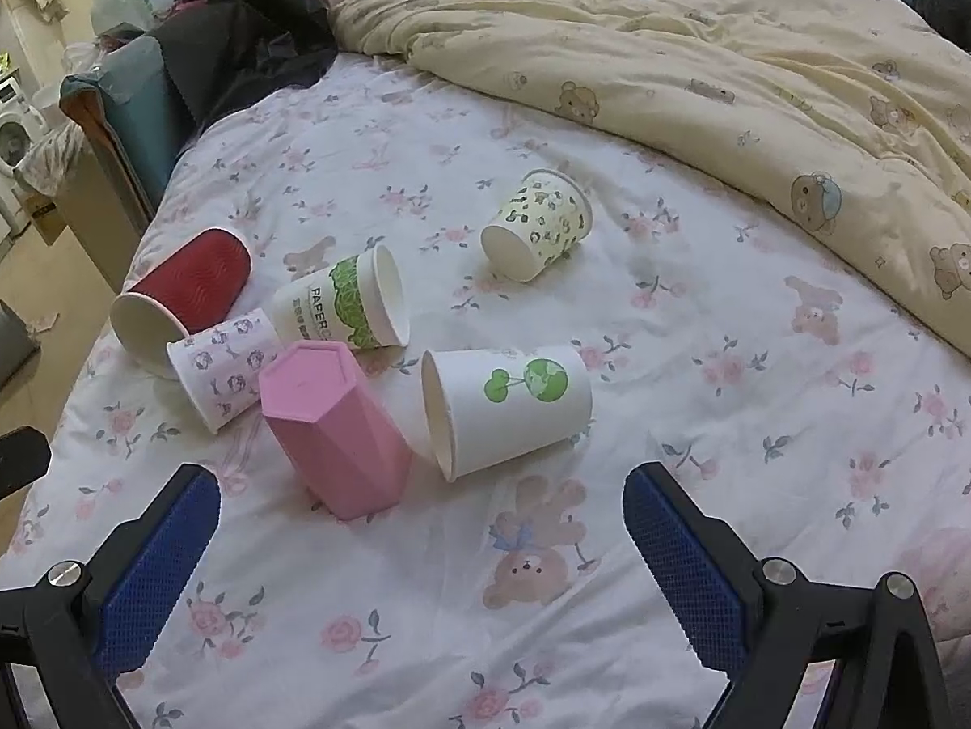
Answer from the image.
With the gripper at the image centre, which of its sides is less likely to bump the pink cup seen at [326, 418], right or left?

Right.

Bucketing x into two bins where bin 0 is the right half, which does the pink cup fall in, column 1 or column 0?

Column 1.

